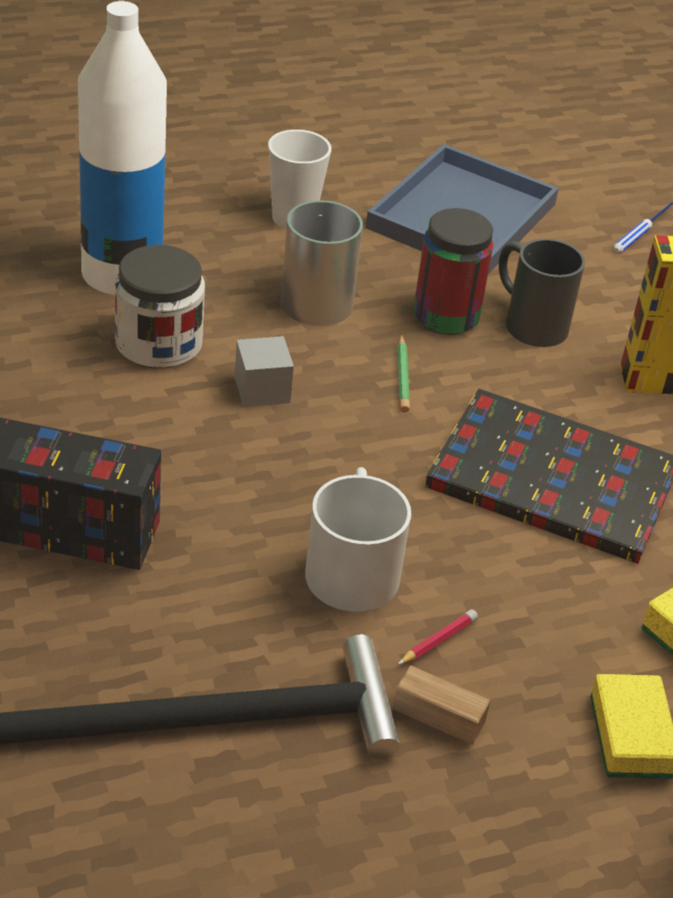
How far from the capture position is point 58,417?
1569 mm

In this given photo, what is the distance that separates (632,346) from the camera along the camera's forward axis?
1664 mm

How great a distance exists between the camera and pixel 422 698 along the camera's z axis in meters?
1.309

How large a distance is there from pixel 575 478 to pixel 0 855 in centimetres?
65.4

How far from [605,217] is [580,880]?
0.933m

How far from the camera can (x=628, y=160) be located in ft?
6.653

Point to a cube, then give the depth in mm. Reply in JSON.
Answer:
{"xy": [264, 371], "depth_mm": 1580}

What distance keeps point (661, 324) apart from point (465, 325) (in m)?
0.213

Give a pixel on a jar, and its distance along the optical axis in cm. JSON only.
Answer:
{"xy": [453, 271], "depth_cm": 166.3}

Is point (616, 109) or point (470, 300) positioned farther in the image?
point (616, 109)

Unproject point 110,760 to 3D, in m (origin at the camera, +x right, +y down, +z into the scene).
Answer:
(-0.179, 0.247, 1.272)

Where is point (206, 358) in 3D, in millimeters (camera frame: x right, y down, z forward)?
(-135, -94, 1658)

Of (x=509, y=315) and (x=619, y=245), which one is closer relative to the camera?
(x=509, y=315)

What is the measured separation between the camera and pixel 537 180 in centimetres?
193.0

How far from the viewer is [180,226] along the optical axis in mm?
1831

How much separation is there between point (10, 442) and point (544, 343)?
1.999ft

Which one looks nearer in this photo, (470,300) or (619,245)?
(470,300)

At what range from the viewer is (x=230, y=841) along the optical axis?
48.26 inches

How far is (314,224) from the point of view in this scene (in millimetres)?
1720
